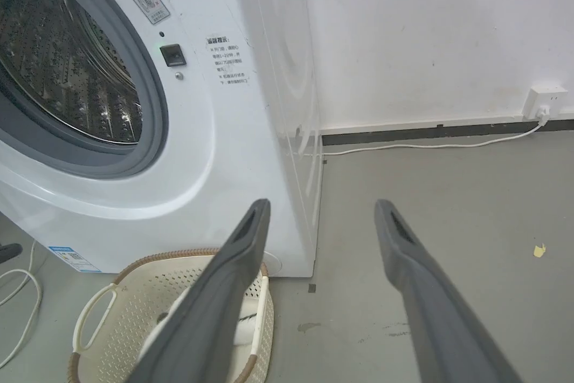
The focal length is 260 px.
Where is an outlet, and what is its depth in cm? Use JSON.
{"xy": [545, 95], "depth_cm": 74.2}
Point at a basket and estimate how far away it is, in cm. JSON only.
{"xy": [145, 289], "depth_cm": 51.5}
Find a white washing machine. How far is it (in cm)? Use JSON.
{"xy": [145, 109], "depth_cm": 33.2}
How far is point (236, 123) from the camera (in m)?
0.316
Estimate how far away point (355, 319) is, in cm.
51.7
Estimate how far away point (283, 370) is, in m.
0.467
